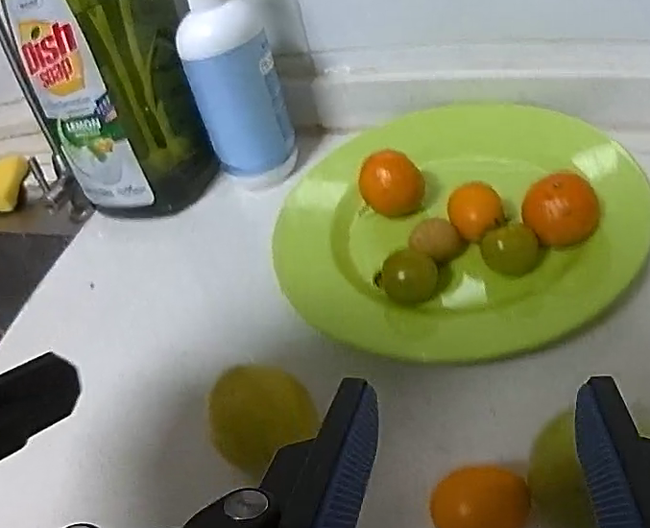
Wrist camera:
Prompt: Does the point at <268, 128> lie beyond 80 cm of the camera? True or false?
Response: False.

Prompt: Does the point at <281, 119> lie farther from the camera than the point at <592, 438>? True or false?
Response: True.

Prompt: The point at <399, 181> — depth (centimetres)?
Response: Approx. 33.9 cm.

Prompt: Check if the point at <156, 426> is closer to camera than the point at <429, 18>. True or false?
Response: True.

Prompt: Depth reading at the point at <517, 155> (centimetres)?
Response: Approx. 37.0 cm.

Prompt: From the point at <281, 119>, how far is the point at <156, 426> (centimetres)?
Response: Approx. 22.4 cm.

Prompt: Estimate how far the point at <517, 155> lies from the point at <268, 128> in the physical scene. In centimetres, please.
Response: Approx. 17.2 cm.

